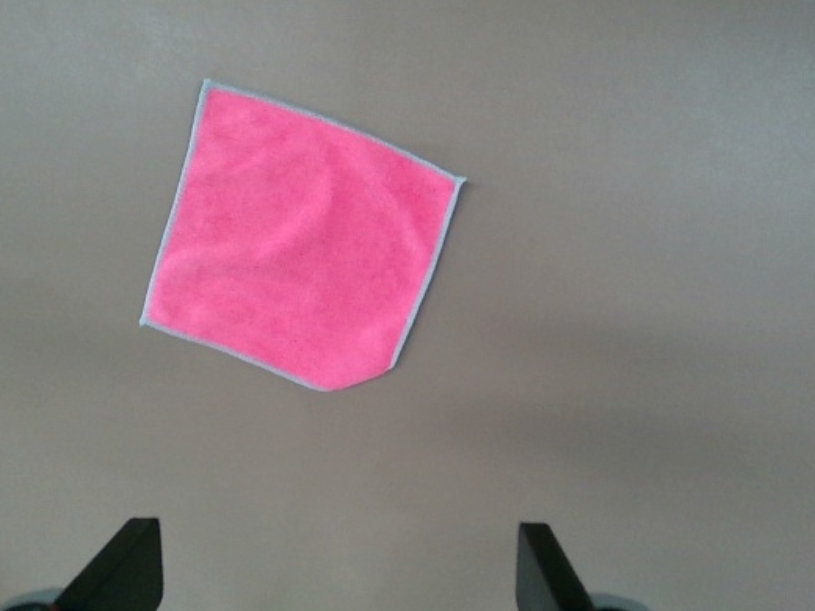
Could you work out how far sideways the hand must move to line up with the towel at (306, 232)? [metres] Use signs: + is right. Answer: -0.056
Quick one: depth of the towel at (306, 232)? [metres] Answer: 0.547
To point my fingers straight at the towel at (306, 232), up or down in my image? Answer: up
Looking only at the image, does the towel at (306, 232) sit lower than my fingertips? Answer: no
